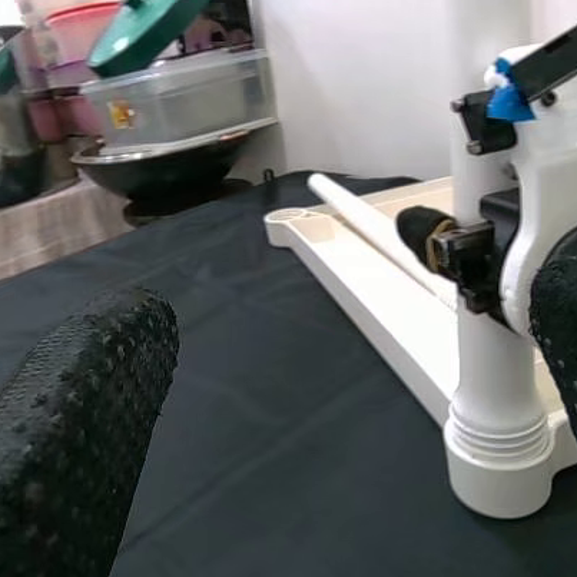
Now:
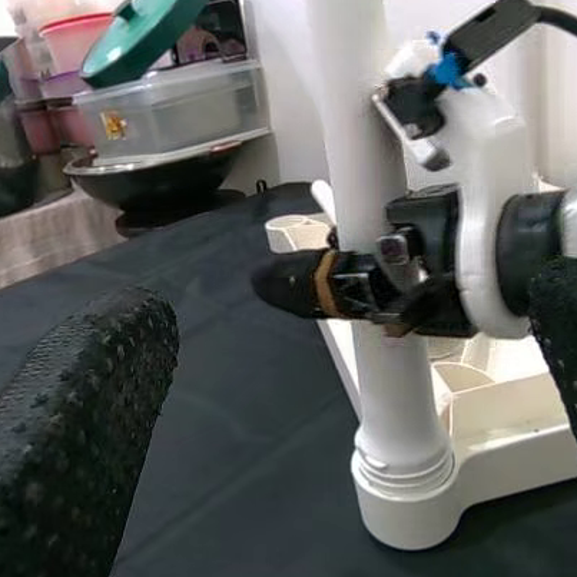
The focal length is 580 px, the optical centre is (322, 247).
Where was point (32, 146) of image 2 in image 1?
[39, 135]
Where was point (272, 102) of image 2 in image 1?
[279, 91]
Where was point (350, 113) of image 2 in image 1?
moved
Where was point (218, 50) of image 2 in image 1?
[224, 40]
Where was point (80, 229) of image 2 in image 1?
[88, 218]
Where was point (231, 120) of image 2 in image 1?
[238, 110]
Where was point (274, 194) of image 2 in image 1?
[281, 182]
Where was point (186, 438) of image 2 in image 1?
[203, 420]
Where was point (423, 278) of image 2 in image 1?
moved
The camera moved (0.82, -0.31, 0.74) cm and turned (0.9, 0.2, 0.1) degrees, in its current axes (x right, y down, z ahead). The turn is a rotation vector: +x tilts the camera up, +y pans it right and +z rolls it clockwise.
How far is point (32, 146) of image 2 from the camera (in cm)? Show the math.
In image 1: (39, 135)
Lens distortion: small
Without the rotation = (39, 135) rotated by (-0.9, -0.2, -0.1) degrees = (37, 145)
Disparity in x = 37 - 32 = 5 px, too small to triangulate
Depth ~ 118.5 cm
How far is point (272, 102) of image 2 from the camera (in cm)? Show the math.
In image 1: (279, 91)
Lens distortion: small
Without the rotation = (279, 91) rotated by (-0.9, -0.2, -0.1) degrees = (277, 101)
Disparity in x = 277 - 272 = 5 px, too small to triangulate
Depth ~ 108.0 cm
